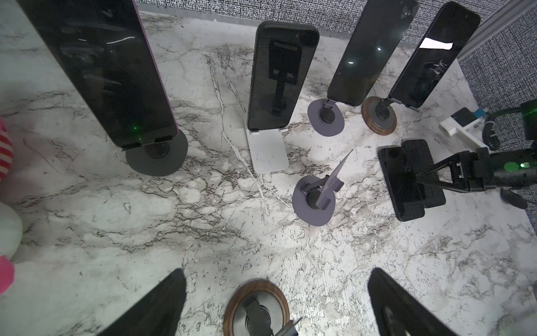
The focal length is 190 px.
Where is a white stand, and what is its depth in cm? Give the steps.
Pixel: (265, 141)
Opposite edges: (249, 147), (284, 145)
Span in pixels = √((284 - 249)² + (147 - 145)²) = 35 px
Physical span ≈ 6.5 cm
Depth = focal length · physical span / span in pixels = 190 · 6.5 / 35 = 35.3 cm
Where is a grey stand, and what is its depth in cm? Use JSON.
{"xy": [155, 159], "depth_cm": 28.7}
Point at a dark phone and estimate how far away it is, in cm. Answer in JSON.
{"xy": [454, 26], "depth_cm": 30.6}
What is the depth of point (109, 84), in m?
0.182
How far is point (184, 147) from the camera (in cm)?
30.5
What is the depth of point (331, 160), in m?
0.376
